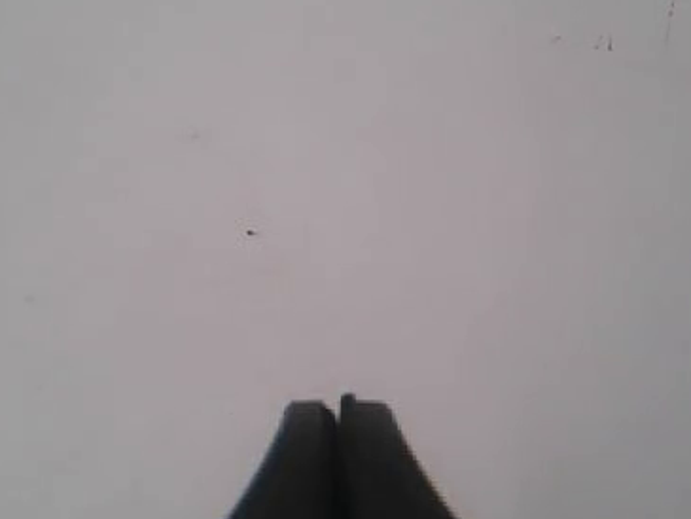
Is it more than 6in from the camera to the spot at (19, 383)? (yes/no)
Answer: Yes
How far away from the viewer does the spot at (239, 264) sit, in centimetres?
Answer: The depth of the spot at (239, 264) is 27.5cm.
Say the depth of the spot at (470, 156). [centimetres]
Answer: The spot at (470, 156) appears at a camera distance of 29.3cm.
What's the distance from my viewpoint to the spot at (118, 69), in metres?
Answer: Seen from the camera, the spot at (118, 69) lies at a depth of 0.340m.
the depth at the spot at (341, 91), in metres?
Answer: The estimated depth of the spot at (341, 91) from the camera is 0.319m.
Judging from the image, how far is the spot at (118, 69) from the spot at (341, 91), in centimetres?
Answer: From the spot at (118, 69) to the spot at (341, 91) it is 8.6cm.
